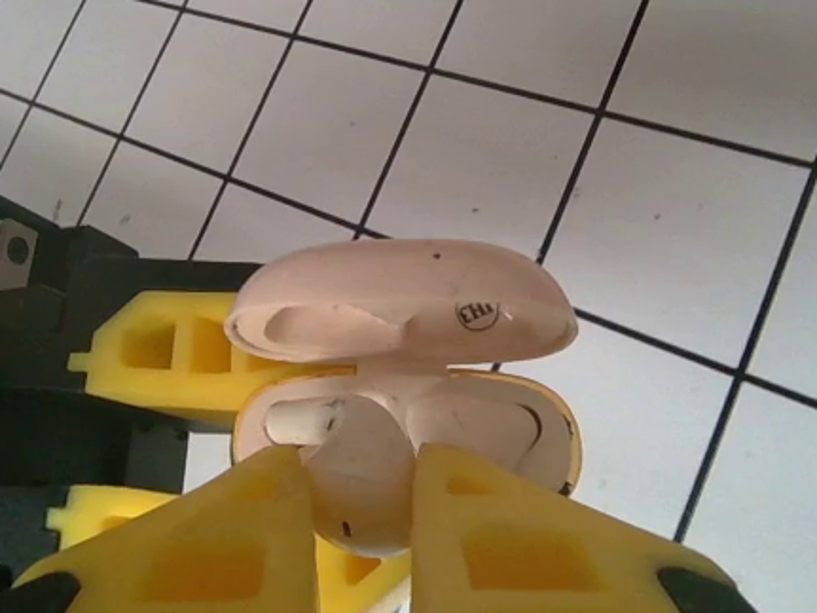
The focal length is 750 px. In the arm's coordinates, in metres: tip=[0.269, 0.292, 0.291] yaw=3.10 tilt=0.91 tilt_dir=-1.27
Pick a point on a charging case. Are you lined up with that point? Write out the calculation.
Charging case: pixel (402, 361)
Spot straight below the gripper: (361, 493)
Offset right in the picture ≈ -0.002 m
Offset up in the picture ≈ 0.020 m
Picture right, in the arm's axes = (cos(yaw), sin(yaw)) = (cos(3.10), sin(3.10)) = (-0.999, 0.042)
Picture up, in the arm's axes = (-sin(yaw), cos(yaw)) = (-0.042, -0.999)
Move = offset right · picture right + offset up · picture up = -0.002 · (-0.999, 0.042) + 0.020 · (-0.042, -0.999) = (0.001, -0.020) m
Target = tip + move = (0.269, 0.292) + (0.001, -0.020) = (0.270, 0.272) m
Length of the move = √(0.001² + (-0.020)²) = 0.02002 m
Lined up (within 0.02 m)? 0.02002 ≥ 0.02, so no
